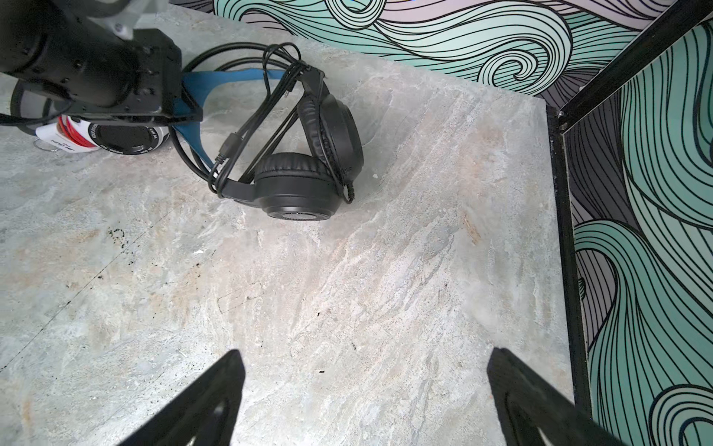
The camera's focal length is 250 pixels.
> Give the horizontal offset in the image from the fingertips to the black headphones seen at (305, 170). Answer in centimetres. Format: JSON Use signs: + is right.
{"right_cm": -6.2}
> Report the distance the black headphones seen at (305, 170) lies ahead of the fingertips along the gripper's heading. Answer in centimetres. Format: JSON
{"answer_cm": 20.3}
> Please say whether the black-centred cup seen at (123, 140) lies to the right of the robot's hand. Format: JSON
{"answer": false}
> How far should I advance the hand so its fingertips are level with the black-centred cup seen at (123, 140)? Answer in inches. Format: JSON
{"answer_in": 11.0}
